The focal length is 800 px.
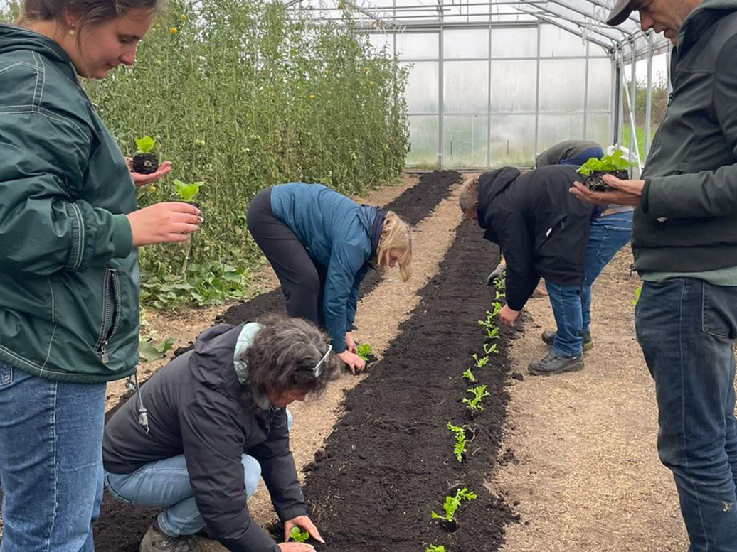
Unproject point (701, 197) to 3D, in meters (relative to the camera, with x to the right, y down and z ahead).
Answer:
(0.84, -0.20, 2.00)

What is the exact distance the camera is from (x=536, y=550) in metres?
3.08

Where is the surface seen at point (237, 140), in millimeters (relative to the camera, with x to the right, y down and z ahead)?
(-1253, -1300, 7704)

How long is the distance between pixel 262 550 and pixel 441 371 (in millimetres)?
2548

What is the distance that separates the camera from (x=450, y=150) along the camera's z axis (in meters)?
18.0

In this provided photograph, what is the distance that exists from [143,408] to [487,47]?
54.4 ft

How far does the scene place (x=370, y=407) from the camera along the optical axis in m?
4.38

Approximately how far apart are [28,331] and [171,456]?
1200 millimetres

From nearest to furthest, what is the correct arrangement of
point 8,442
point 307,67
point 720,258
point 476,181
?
point 8,442 < point 720,258 < point 476,181 < point 307,67

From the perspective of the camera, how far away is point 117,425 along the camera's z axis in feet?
9.22

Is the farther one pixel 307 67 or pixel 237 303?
pixel 307 67

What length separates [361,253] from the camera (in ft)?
14.1

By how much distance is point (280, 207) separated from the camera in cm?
463

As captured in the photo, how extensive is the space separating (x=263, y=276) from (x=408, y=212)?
4.18 metres

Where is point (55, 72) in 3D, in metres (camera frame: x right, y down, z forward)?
(-0.65, -0.43, 1.69)

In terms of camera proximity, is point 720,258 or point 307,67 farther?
point 307,67

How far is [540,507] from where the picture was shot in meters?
3.41

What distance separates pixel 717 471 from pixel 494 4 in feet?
49.1

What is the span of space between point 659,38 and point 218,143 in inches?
331

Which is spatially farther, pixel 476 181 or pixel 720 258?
pixel 476 181

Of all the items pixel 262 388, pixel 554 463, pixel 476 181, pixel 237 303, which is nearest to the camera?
pixel 262 388

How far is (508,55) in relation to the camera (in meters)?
17.5

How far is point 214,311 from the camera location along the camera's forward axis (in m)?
6.42
